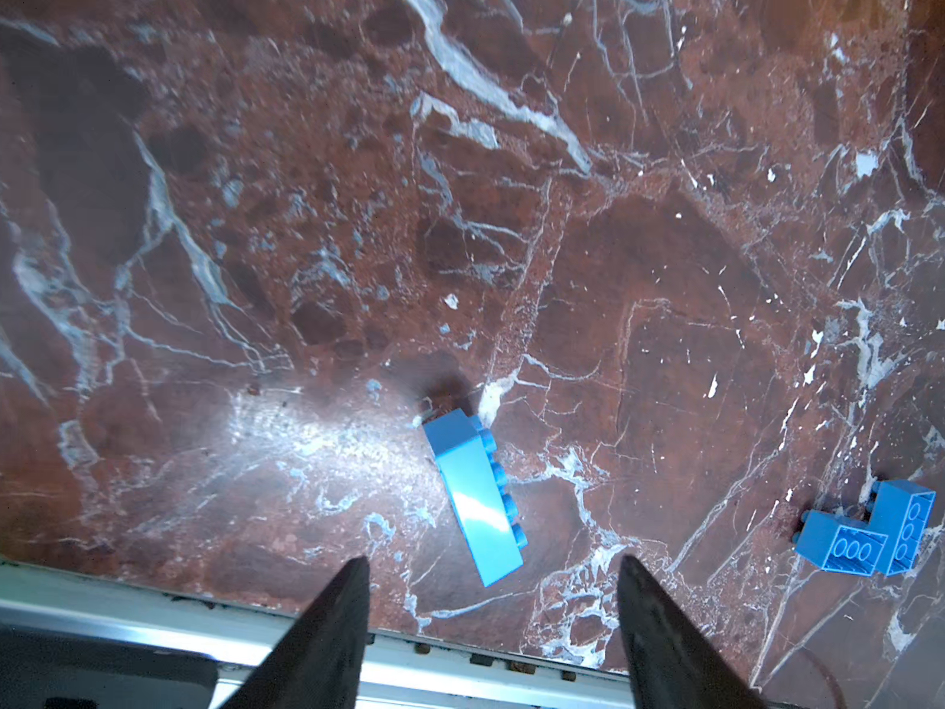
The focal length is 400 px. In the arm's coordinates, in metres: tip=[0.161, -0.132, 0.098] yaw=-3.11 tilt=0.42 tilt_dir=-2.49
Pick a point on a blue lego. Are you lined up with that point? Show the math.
Blue lego: at (463, 444)
Spot straight below the gripper: (424, 446)
Offset right in the image ≈ 0.013 m
Offset up in the image ≈ 0.004 m
Image right, in the arm's axes = (cos(yaw), sin(yaw)) = (cos(-3.11), sin(-3.11)) = (-1.000, -0.032)
Image up, in the arm's axes = (-sin(yaw), cos(yaw)) = (0.032, -1.000)
Move = offset right × image right + offset up × image up = 0.013 × (-1.000, -0.032) + 0.004 × (0.032, -1.000) = (-0.013, -0.004) m
Target = tip + move = (0.161, -0.132) + (-0.013, -0.004) = (0.148, -0.136) m
Length of the move = √((-0.013)² + (-0.004)²) = 0.014 m
Lined up (within 0.02 m)? 0.014 < 0.02, so yes
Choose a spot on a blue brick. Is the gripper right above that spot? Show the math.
Blue brick: at (837, 542)
Spot straight below the gripper: (424, 446)
Offset right in the image ≈ 0.281 m
Offset up in the image ≈ -0.110 m
Image right, in the arm's axes = (cos(yaw), sin(yaw)) = (cos(-3.11), sin(-3.11)) = (-1.000, -0.032)
Image up, in the arm's axes = (-sin(yaw), cos(yaw)) = (0.032, -1.000)
Move = offset right × image right + offset up × image up = 0.281 × (-1.000, -0.032) + (-0.110) × (0.032, -1.000) = (-0.285, 0.101) m
Target = tip + move = (0.161, -0.132) + (-0.285, 0.101) = (-0.124, -0.031) m
Length of the move = √((-0.285)² + 0.101²) = 0.302 m
Lined up (within 0.02 m)? 0.302 ≥ 0.02, so no
